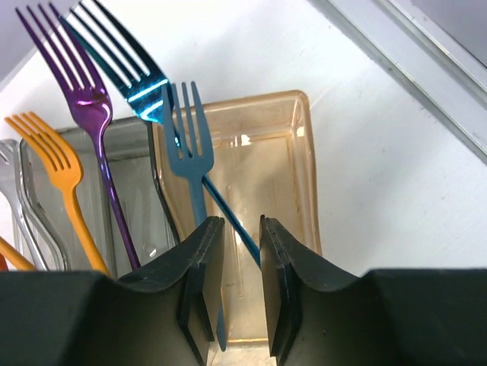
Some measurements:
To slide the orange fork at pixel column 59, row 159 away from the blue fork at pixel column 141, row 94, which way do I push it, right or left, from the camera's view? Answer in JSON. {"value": "left"}
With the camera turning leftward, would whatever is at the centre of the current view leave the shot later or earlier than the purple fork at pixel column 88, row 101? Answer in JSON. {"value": "earlier"}
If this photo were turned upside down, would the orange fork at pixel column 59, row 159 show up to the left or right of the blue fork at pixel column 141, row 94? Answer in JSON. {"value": "right"}
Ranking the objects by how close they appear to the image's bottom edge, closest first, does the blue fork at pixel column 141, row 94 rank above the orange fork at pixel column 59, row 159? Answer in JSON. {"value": "no"}
